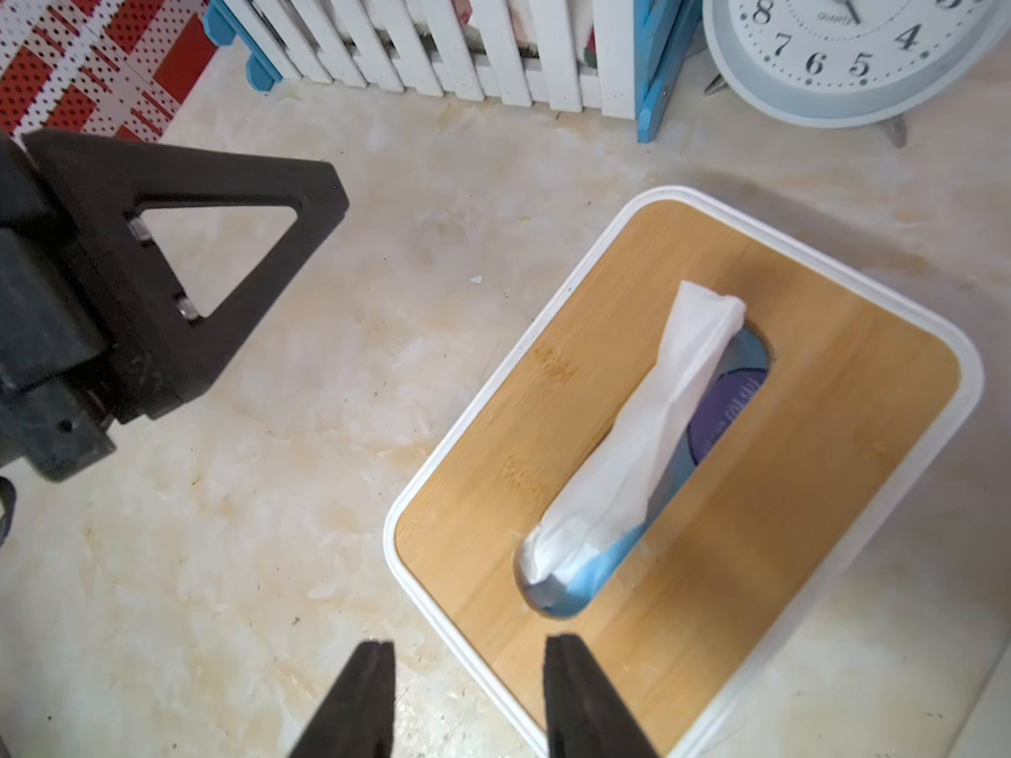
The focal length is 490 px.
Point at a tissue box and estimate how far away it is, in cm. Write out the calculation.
Location: (815, 438)
Endpoints: (491, 695), (836, 261)
Apparent span = √((836 − 491)² + (695 − 261)²) = 554 px
True span ≈ 18.7 cm
Depth = focal length × true span ÷ apparent span = 490 × 18.7 ÷ 554 = 16.5 cm
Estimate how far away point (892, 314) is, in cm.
15.8
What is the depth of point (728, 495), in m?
0.162
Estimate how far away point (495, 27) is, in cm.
23.9
